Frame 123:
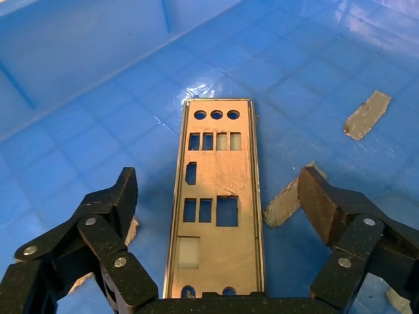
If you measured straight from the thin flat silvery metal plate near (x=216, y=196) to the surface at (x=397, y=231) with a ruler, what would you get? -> roughly 10.0 cm
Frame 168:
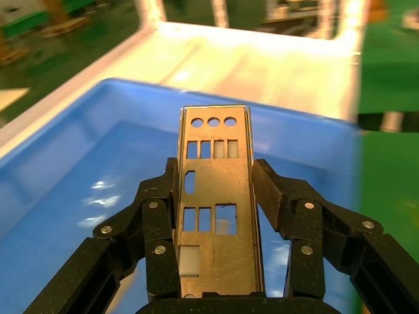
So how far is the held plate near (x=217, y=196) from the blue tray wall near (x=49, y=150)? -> roughly 29.4 cm
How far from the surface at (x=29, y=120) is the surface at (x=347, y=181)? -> roughly 49.7 cm
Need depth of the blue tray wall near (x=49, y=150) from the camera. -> roughly 36.3 cm
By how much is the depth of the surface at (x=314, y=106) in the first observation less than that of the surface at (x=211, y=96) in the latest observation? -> 14.2 cm
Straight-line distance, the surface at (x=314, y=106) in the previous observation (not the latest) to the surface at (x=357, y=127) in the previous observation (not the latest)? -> roughly 3.4 cm
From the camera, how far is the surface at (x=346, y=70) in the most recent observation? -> roughly 51.7 cm
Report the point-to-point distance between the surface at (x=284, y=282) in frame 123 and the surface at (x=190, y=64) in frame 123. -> roughly 19.4 cm
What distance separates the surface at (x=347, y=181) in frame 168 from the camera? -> roughly 28.3 cm
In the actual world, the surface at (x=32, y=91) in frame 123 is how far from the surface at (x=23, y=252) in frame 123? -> roughly 16.6 cm
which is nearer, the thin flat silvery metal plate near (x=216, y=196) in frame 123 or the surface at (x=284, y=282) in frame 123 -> the surface at (x=284, y=282) in frame 123
